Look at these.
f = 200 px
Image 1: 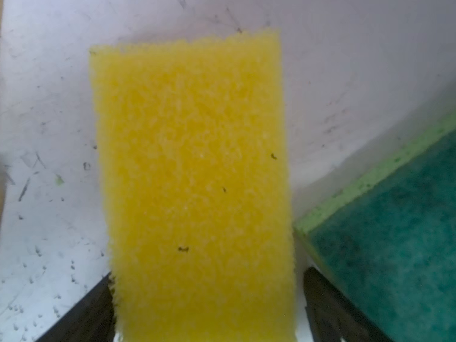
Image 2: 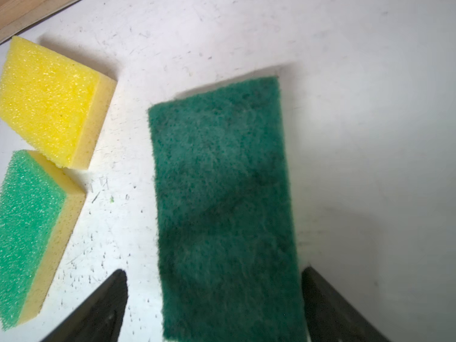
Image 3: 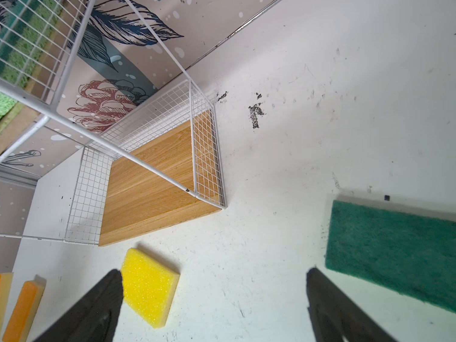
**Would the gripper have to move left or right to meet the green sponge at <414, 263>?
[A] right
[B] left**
A

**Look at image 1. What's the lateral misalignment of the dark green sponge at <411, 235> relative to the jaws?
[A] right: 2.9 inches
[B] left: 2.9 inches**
A

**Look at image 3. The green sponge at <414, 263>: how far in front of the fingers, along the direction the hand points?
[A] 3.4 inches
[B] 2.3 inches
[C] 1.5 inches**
B

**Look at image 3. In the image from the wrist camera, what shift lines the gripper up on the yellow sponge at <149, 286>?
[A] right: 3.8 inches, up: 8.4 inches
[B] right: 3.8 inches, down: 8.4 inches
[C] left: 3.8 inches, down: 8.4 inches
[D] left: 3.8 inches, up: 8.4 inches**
C

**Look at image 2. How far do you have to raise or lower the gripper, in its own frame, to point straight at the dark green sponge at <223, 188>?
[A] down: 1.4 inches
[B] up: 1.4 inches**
B

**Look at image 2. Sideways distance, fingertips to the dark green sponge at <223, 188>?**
Right: 0.2 inches

